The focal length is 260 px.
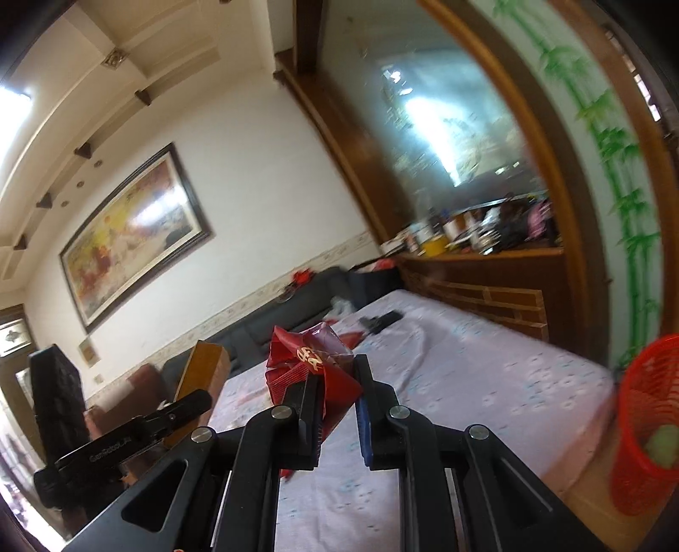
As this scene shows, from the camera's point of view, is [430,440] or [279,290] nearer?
[430,440]

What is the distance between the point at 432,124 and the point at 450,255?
1.599ft

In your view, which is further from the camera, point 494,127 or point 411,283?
point 411,283

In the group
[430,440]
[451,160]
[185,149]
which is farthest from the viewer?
[185,149]

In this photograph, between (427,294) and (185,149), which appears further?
(185,149)

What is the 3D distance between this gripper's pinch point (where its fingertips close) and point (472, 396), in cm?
32.6

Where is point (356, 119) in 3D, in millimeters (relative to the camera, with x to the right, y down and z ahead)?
(125, -1006, 1259)

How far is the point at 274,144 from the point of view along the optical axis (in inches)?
73.41

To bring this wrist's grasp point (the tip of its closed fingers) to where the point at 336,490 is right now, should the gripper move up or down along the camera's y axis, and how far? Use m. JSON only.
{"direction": "down", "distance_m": 0.246}

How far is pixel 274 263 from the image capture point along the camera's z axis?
2.028 metres

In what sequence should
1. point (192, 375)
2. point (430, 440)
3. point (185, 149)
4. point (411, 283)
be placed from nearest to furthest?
point (430, 440)
point (192, 375)
point (411, 283)
point (185, 149)

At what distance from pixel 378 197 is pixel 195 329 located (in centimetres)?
179.6

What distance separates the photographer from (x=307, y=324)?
5.968 ft

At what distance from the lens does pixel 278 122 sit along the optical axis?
1.833m

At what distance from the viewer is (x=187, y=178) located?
182.2 cm

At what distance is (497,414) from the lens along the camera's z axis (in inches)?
11.09

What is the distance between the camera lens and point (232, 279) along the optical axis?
200.5 cm

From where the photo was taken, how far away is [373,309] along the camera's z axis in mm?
982

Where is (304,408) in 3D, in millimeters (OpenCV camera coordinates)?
(-10, 37, 79)

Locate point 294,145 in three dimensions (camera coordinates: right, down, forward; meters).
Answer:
(-0.336, -1.224, 1.885)

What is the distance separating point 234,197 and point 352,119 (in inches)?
44.53

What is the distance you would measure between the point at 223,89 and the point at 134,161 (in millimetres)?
1085

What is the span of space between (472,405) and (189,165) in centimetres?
244.3

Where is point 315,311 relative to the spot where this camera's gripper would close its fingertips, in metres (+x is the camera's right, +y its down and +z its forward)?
(-0.138, 0.088, 1.703)

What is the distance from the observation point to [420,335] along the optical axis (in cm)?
61.7

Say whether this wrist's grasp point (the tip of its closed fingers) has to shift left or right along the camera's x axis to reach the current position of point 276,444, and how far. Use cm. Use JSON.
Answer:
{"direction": "left", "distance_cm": 1.8}

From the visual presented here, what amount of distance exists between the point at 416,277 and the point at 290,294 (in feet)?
3.194
